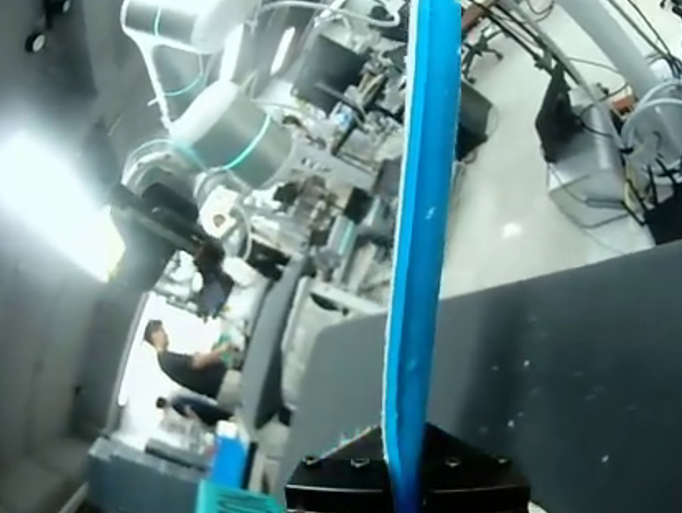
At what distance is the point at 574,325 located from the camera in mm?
178

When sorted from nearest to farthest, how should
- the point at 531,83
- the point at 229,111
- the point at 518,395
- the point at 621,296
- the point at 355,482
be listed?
the point at 355,482
the point at 621,296
the point at 518,395
the point at 229,111
the point at 531,83

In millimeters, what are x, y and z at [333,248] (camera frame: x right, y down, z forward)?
(-71, -78, 3305)

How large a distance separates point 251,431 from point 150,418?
3963 millimetres

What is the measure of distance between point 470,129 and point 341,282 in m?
1.92

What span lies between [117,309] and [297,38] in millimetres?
4622

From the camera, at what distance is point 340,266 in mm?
3323

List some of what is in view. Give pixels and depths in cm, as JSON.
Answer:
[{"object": "insole", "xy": [415, 230], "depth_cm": 6.7}]

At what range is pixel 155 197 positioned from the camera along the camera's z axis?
291mm

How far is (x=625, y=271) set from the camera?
0.16m

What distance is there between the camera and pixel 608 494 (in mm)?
103

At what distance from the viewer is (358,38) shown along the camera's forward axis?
14.907 ft

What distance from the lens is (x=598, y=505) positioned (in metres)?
0.10

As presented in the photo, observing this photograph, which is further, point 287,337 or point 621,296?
point 287,337

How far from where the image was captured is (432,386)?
29.0 cm

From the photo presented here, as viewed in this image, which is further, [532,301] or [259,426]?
[259,426]

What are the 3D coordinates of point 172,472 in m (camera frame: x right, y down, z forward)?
(-0.945, 1.053, 1.407)

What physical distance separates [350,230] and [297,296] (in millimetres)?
2097
